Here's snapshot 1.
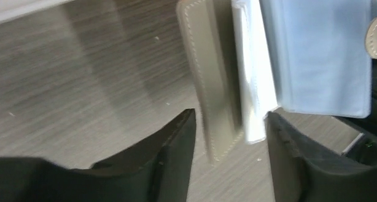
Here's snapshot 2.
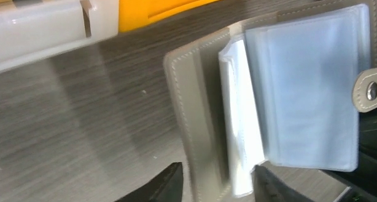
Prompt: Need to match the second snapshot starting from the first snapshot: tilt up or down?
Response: Up

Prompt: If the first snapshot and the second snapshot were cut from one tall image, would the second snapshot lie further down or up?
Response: Up

